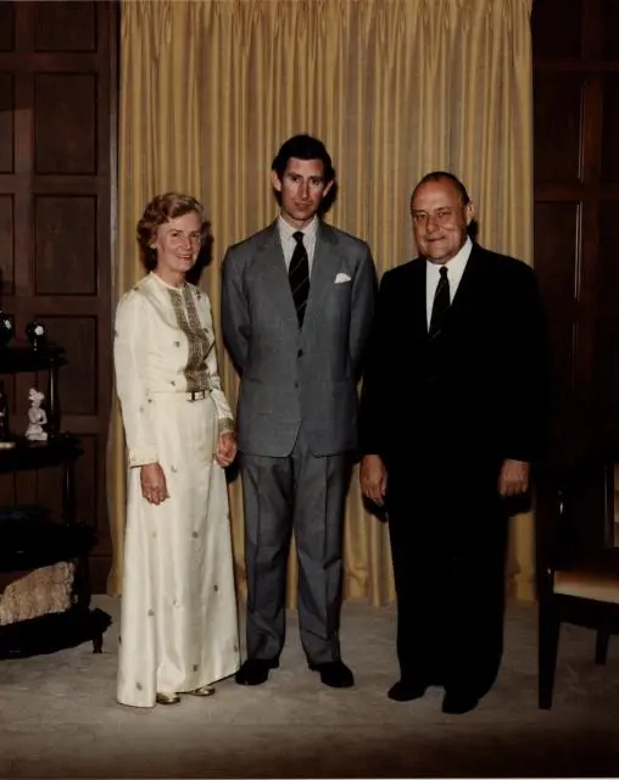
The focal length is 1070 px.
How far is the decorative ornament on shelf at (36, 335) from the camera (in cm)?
407.8
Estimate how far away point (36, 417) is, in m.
4.113
